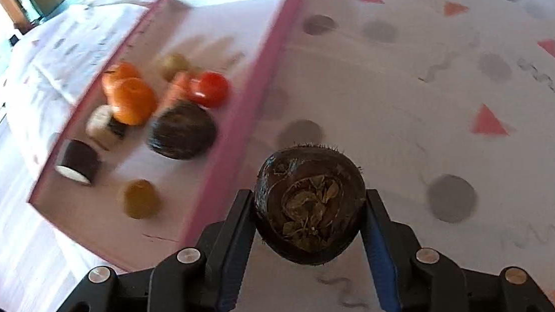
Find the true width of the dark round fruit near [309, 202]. roughly 0.039m
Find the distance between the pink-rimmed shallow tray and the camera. roughly 0.297m
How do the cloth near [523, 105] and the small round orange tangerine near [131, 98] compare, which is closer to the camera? the cloth
